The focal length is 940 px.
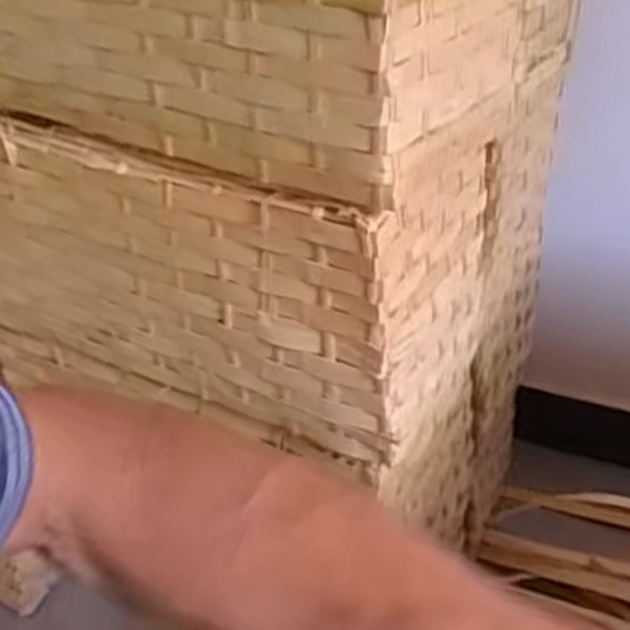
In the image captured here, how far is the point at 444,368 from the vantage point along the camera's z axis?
717 millimetres

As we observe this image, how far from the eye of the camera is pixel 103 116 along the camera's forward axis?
0.660 m

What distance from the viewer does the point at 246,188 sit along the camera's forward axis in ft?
2.055

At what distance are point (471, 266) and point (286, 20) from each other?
28.0cm

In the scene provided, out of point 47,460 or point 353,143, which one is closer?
point 47,460

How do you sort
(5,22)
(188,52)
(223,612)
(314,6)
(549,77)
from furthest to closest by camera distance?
(549,77), (5,22), (188,52), (314,6), (223,612)

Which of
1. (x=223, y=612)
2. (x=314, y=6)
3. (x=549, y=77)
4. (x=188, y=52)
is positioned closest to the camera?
(x=223, y=612)

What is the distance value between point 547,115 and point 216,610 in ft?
2.167

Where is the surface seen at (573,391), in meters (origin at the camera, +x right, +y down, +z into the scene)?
(0.325, 0.095, 1.186)

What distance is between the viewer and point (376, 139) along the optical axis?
21.16 inches

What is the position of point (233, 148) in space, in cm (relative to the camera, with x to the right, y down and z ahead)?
(-5.2, -10.8, 60.5)

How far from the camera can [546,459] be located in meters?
1.252

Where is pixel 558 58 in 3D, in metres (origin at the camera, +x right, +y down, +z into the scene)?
(0.222, -0.234, 0.852)

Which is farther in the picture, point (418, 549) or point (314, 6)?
point (314, 6)

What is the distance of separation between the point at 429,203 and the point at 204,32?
0.609ft

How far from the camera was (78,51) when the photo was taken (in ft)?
2.075

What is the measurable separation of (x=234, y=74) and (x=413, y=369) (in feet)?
0.792

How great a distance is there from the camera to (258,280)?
65.5 centimetres

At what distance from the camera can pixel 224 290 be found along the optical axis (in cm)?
67.8

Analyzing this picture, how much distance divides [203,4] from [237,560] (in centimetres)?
35.5

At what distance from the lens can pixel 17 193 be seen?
2.484 ft

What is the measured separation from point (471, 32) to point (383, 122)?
0.098m
